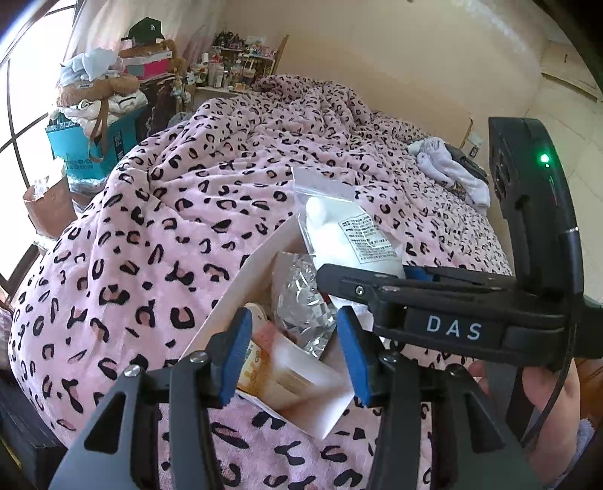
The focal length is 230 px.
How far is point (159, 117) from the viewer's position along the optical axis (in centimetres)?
96.4

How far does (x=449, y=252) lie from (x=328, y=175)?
404 millimetres

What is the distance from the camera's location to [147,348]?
9.06 inches

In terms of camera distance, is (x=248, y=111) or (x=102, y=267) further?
(x=248, y=111)

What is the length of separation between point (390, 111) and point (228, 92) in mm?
1173

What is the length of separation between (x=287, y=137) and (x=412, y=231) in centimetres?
50.1

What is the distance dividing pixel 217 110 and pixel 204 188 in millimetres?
397

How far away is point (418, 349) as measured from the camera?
342 mm

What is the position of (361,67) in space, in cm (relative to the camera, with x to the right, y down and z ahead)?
(48.6, -134.6, 124.0)

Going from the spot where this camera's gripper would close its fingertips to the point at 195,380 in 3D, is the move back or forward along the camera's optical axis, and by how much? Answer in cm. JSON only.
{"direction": "back", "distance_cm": 6.3}

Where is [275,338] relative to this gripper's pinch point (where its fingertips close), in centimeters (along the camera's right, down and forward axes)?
(-1.8, 4.5, 7.5)

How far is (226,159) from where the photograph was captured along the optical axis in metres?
0.528

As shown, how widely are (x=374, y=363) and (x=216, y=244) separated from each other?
1.026 ft

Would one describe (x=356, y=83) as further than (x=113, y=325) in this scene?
Yes

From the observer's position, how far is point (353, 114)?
1008 mm

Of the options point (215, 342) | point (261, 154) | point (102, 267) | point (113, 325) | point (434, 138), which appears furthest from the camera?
point (434, 138)

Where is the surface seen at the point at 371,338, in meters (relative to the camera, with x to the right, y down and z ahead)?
(0.034, 0.039, 0.097)

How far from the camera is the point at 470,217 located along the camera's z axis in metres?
0.853

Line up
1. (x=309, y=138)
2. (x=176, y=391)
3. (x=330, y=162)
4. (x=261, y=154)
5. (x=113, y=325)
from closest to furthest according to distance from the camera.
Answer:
(x=176, y=391)
(x=113, y=325)
(x=261, y=154)
(x=330, y=162)
(x=309, y=138)

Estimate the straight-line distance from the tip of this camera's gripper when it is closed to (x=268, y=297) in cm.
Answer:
10.1

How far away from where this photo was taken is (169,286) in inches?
11.36

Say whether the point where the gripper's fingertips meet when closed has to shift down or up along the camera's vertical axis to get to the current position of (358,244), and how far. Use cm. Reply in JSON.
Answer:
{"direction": "up", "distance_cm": 4.0}

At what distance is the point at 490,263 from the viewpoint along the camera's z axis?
2.056 feet

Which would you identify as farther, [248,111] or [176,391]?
[248,111]

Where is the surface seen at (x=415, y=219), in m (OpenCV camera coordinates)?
(0.346, -0.093, 0.598)

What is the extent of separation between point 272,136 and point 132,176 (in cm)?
48.9

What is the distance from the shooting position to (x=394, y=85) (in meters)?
1.277
